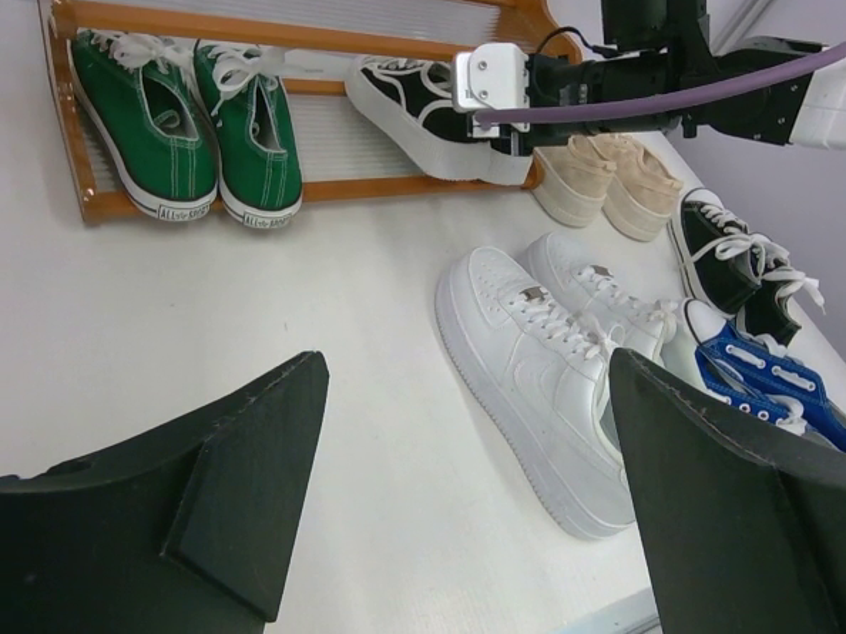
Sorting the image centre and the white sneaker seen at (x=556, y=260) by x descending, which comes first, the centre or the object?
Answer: The object
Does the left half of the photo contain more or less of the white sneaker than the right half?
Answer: Less
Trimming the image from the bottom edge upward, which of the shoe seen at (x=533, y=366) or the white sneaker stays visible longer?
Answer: The white sneaker
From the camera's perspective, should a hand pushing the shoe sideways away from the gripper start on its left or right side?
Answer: Left
